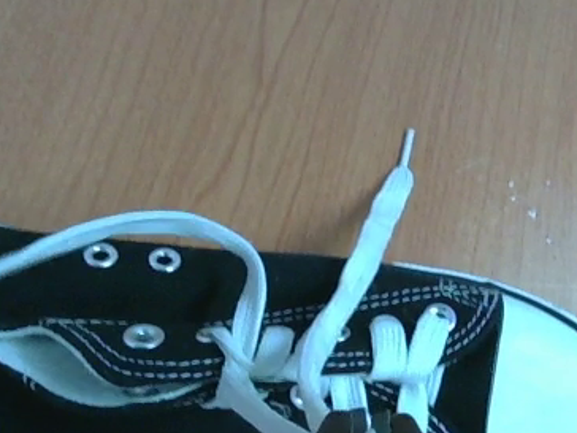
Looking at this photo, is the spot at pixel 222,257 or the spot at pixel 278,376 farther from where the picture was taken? the spot at pixel 222,257
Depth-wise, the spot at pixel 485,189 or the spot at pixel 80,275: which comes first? the spot at pixel 80,275
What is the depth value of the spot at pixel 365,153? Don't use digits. twenty-four centimetres
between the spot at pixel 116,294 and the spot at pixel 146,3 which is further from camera the spot at pixel 146,3
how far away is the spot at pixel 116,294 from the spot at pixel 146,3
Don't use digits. fourteen centimetres
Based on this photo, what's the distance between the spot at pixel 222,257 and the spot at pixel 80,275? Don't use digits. four centimetres
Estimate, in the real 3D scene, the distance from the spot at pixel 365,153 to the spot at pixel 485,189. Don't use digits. five centimetres
